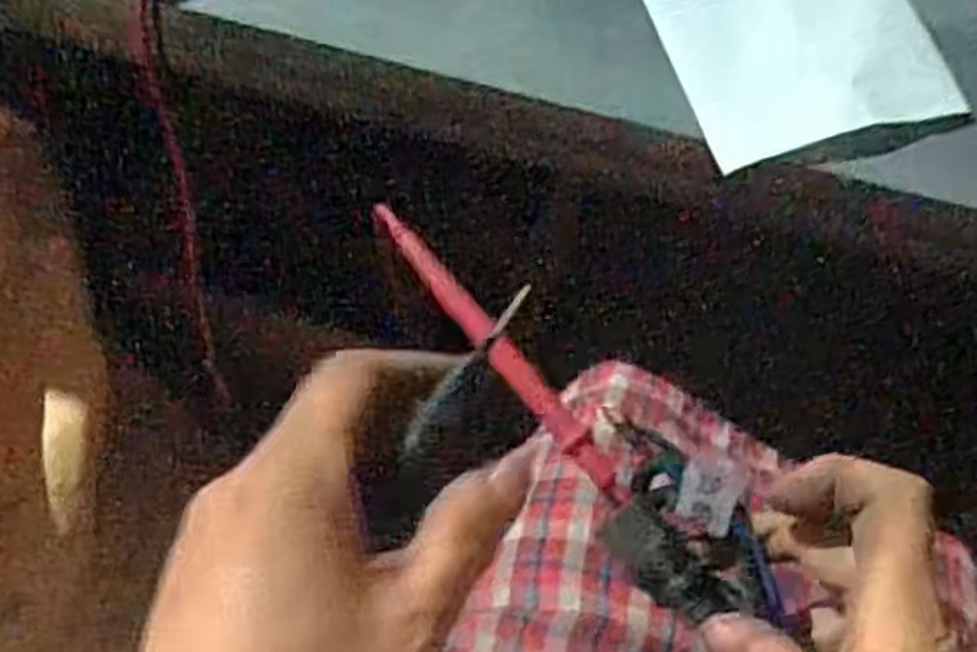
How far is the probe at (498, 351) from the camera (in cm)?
35.9
